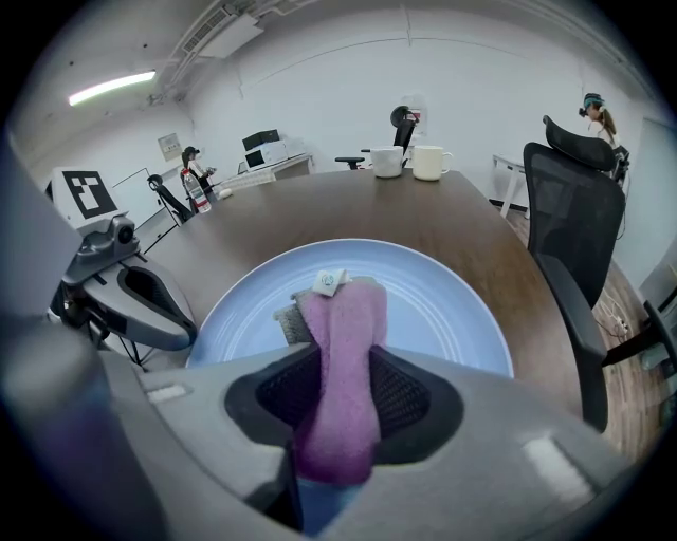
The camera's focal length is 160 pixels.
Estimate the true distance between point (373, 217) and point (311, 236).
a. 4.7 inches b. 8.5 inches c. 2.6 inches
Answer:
a
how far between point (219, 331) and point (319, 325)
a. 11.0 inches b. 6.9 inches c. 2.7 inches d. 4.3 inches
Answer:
d
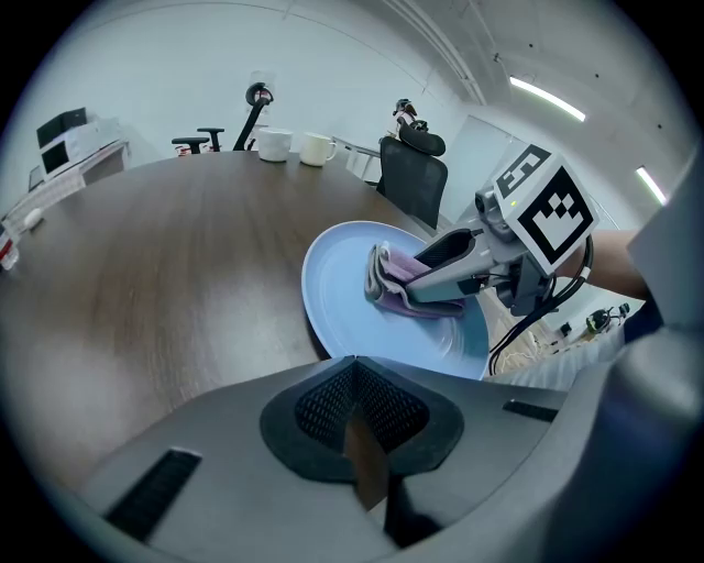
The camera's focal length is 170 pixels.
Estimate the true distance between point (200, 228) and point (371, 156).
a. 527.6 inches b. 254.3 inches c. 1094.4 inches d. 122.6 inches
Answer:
d
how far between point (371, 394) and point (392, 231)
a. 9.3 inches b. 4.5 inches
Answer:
a
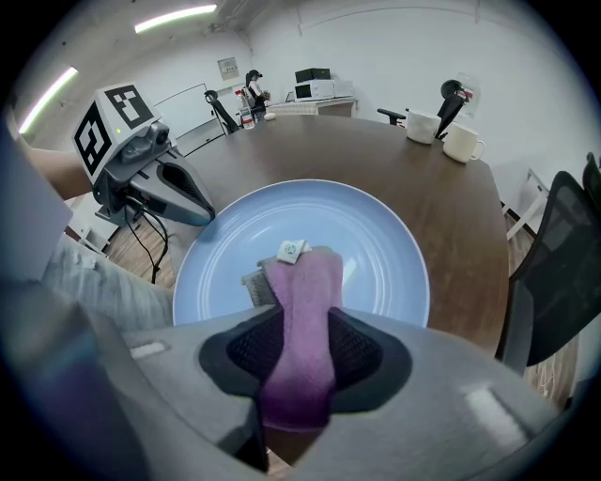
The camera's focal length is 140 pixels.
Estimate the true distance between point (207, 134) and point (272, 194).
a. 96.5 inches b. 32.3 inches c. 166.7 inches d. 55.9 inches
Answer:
c
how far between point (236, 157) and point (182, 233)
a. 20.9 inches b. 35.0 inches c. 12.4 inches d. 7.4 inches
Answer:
c
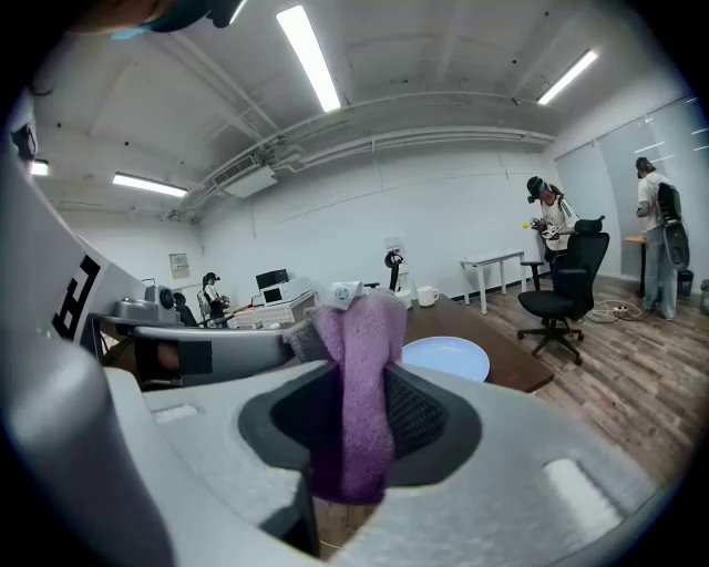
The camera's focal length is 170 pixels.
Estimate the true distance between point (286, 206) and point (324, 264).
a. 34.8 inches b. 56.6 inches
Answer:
b
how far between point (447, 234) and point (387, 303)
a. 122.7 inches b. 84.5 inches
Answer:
a
